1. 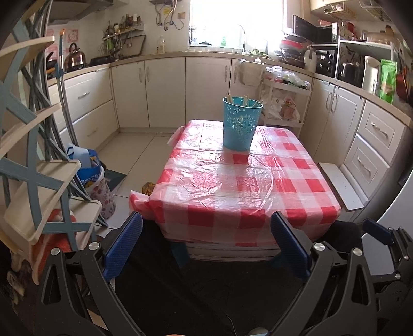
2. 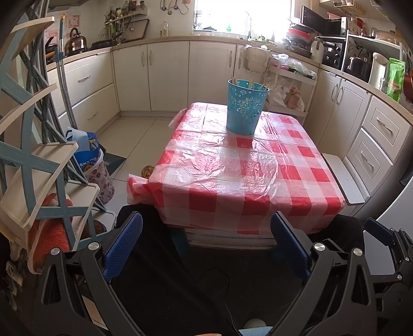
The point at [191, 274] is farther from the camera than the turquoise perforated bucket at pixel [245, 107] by 0.11 m.
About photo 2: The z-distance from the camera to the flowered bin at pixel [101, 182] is 0.67 m.
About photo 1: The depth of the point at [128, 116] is 1.42 m.
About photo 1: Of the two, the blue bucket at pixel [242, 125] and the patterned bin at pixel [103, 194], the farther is the patterned bin.
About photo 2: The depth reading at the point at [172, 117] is 1.48 m.
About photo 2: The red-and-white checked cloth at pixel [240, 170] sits 0.37 m from the camera.
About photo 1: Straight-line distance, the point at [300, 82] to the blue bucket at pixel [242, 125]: 0.83 m.
